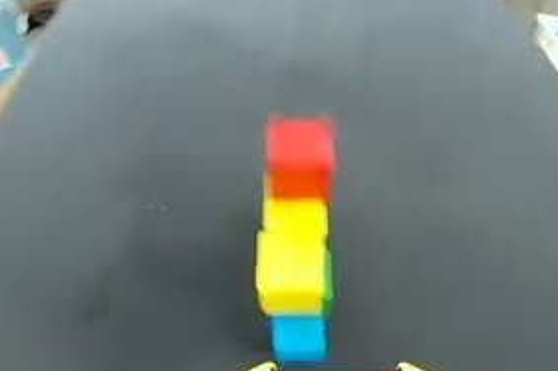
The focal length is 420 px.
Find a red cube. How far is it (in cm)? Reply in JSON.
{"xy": [300, 143], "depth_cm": 20.0}
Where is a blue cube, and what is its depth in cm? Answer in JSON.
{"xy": [296, 332], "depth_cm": 23.7}
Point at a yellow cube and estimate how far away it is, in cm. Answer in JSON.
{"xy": [286, 270], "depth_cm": 19.5}
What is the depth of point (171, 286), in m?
0.276
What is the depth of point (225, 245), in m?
0.298
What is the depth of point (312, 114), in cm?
37.8
